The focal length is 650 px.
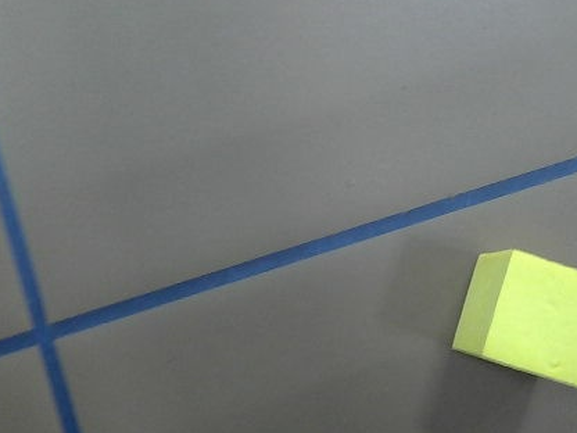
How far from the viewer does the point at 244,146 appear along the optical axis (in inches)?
16.13

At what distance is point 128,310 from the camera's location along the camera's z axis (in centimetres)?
39.8

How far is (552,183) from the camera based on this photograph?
0.411 metres

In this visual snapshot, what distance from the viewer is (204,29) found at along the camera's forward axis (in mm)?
417

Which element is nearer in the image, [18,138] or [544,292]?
[544,292]

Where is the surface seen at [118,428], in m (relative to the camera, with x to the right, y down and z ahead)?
(-0.102, 0.128, 0.391)

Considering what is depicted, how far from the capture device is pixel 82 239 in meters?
0.402

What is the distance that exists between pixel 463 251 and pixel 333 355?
10.6 cm

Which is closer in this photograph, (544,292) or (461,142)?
(544,292)

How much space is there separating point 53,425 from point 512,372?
0.931 feet

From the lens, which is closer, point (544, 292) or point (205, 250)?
point (544, 292)

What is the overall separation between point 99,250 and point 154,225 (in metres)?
0.037

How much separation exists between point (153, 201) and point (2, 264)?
0.097 m

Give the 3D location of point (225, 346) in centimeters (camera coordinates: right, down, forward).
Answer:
(-3.9, 8.0, 39.7)

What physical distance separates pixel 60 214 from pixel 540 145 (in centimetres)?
30.6

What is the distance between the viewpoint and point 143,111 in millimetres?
411

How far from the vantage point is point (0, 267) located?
399mm

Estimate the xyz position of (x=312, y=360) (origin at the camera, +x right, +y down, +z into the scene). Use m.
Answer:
(0.015, 0.089, 0.397)

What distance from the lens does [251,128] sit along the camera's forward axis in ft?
1.348

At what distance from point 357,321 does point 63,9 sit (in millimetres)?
268

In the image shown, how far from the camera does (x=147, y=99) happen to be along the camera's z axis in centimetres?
41.2
